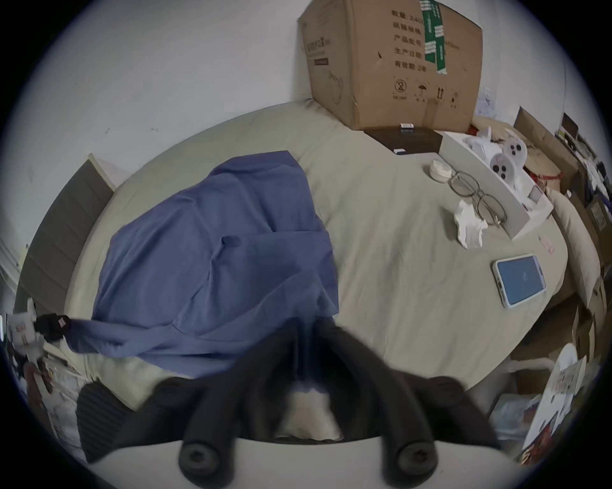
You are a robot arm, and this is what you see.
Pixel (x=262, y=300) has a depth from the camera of 20.1 centimeters.
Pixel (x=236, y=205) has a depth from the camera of 29.0 centimeters.
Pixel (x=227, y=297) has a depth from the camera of 21.2 centimeters.
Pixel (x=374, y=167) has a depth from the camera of 31.8 centimeters.
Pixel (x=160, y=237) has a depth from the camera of 28.6 centimeters.
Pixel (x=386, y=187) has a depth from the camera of 28.1 centimeters.
